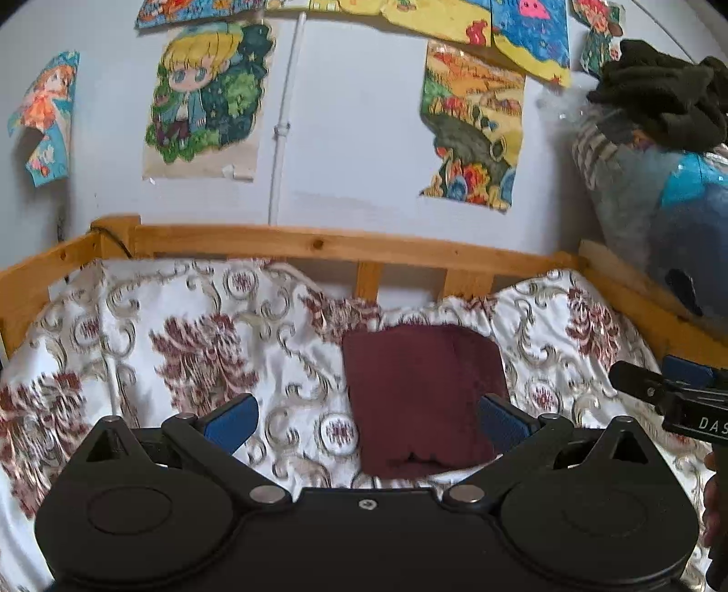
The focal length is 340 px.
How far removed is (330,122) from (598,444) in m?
0.696

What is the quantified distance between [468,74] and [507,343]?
1.938 ft

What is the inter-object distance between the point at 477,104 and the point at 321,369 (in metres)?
0.648

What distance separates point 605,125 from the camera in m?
0.518

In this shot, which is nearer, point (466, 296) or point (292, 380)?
point (292, 380)

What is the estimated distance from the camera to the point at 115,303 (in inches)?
14.69

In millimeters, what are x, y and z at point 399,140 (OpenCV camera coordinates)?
(65, -362, 646)

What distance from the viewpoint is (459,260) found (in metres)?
0.694

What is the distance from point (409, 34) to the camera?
0.548 m

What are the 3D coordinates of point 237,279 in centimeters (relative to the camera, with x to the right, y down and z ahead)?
(-22.1, -5.7, 54.4)

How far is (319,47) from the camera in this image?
53.5 centimetres

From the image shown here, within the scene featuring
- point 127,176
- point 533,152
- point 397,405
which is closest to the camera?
point 397,405

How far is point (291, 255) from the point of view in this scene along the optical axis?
2.068 ft

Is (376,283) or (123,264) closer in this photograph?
(123,264)

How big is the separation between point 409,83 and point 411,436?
2.192 ft

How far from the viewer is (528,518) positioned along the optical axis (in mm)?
48

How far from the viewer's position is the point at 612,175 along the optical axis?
0.526 metres

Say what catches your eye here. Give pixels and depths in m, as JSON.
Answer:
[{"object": "floral bedspread", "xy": [191, 354], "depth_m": 0.403}, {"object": "side rail", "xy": [646, 309], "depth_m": 0.533}, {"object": "wooden bed rail", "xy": [319, 246], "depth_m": 0.635}, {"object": "small maroon garment", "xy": [421, 400], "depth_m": 0.459}]
